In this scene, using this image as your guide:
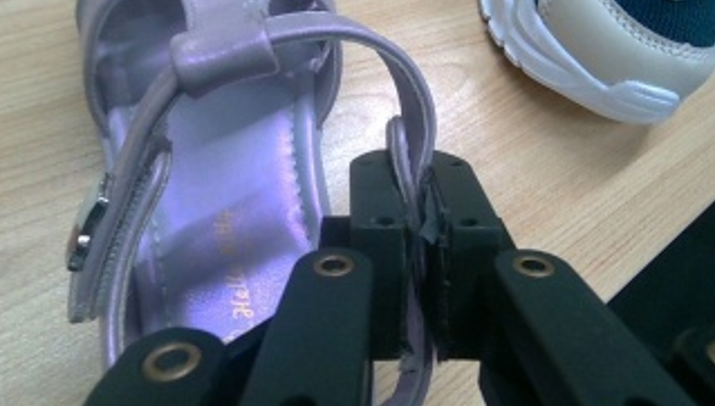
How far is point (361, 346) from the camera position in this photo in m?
0.060

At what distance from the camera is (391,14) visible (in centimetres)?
18.8

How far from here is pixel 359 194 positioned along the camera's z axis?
0.314 ft

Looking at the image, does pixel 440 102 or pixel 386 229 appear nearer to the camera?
pixel 386 229

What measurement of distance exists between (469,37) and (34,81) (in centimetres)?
15.2

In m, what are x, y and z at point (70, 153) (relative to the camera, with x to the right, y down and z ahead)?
(-0.079, -0.014, 0.136)

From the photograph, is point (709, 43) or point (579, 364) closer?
point (579, 364)

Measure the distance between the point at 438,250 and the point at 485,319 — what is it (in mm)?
14

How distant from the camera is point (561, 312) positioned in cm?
6.5

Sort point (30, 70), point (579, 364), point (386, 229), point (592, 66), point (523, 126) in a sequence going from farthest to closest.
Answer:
1. point (523, 126)
2. point (592, 66)
3. point (30, 70)
4. point (386, 229)
5. point (579, 364)

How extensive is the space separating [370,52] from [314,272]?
123 millimetres

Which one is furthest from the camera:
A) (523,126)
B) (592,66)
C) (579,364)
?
(523,126)

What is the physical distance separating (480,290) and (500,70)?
13.5 centimetres

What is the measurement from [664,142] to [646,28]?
0.235 feet

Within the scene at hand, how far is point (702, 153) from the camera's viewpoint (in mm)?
209

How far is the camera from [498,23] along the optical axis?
7.54 inches

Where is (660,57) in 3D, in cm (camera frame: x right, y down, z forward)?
(9.7, -4.7, 15.2)

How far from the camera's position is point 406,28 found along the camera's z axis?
0.188 metres

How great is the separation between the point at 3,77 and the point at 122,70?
57 mm

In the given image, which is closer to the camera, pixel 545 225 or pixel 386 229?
pixel 386 229

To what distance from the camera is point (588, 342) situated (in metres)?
0.059

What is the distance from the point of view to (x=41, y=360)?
11.6 cm

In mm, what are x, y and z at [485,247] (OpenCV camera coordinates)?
(22, 8, 82)
